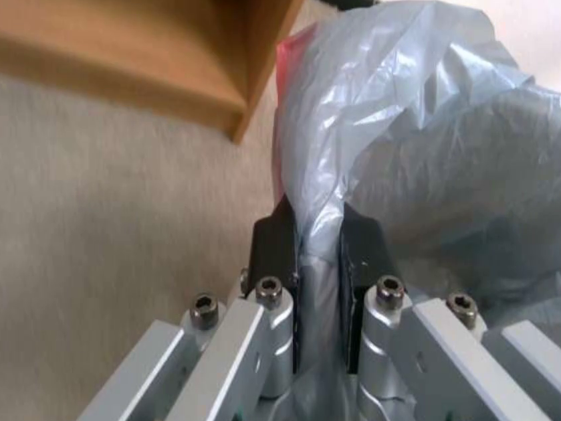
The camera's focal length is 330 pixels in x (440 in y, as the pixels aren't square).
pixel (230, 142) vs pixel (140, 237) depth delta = 103mm
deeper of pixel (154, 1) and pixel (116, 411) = pixel (154, 1)
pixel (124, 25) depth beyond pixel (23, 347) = 90mm
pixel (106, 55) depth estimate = 376mm
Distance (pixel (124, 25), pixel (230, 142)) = 179mm
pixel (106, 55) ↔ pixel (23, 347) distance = 246mm
